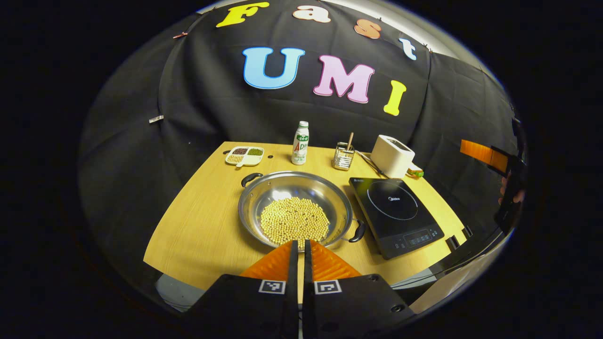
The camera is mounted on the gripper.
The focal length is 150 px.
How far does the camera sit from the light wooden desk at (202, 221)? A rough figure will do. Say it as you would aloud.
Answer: Three hundred twenty-six millimetres.
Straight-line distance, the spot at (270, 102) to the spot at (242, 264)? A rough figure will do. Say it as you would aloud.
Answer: Eight hundred twenty-five millimetres.
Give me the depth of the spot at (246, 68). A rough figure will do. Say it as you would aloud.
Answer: Five hundred seventy-two millimetres.
